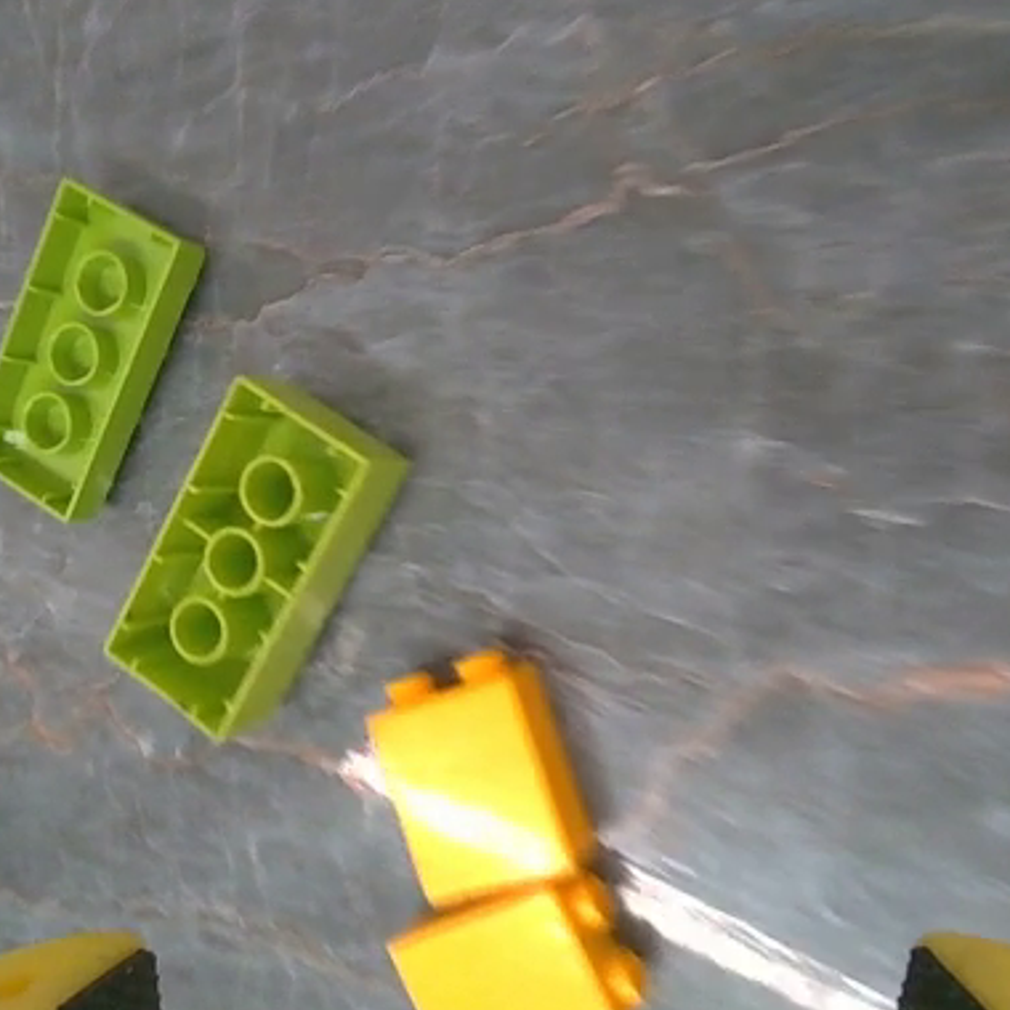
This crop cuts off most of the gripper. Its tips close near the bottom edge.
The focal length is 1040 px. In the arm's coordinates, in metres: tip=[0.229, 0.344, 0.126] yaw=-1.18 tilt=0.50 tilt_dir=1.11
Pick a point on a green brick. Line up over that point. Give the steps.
Green brick: pixel (107, 280)
Spot straight below the gripper: (721, 732)
Error right in the picture ≈ -0.127 m
Error up in the picture ≈ 0.090 m
Picture right, in the arm's axes = (cos(yaw), sin(yaw)) = (cos(-1.18), sin(-1.18)) = (0.381, -0.925)
Picture up, in the arm's axes = (-sin(yaw), cos(yaw)) = (0.925, 0.381)
Move = error right · picture right + error up · picture up = -0.127 · (0.381, -0.925) + 0.090 · (0.925, 0.381) = (0.035, 0.152) m
New position = tip + move = (0.229, 0.344) + (0.035, 0.152) = (0.264, 0.496) m
Distance to move = √(0.035² + 0.152²) = 0.156 m
Lined up before moving (within 0.02 m)? 0.156 ≥ 0.02, so no
